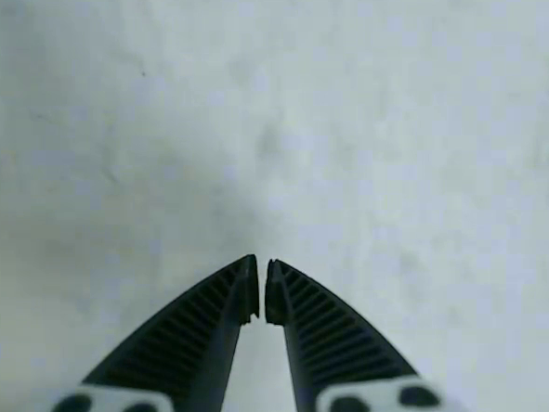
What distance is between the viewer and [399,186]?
12.6 cm

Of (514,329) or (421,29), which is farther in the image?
(514,329)

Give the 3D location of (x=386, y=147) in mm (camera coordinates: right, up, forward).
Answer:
(33, 17, 123)

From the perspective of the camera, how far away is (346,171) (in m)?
0.125

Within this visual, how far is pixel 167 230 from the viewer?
5.17 inches

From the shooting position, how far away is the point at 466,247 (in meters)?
0.131

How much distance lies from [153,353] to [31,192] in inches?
2.83

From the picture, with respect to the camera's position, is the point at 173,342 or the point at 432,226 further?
the point at 432,226

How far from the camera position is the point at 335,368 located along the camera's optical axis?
0.085 metres

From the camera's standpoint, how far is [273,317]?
0.367 feet

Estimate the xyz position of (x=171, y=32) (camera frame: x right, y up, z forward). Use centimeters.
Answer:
(-2.8, 4.7, 11.6)

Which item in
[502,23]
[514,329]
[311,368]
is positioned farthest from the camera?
[514,329]

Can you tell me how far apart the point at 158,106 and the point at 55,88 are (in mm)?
29

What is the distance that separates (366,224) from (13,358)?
0.422ft

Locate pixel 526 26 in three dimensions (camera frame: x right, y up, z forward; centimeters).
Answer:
(6.8, 4.9, 11.3)

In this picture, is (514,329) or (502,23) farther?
(514,329)

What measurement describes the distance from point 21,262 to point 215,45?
92mm

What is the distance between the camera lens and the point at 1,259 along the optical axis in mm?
135

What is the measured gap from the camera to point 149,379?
0.271 ft

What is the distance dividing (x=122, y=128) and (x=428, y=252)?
0.330 ft

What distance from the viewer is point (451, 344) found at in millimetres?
140

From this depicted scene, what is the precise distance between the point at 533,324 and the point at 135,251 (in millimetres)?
132

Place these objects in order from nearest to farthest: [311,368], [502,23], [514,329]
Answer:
[311,368] → [502,23] → [514,329]
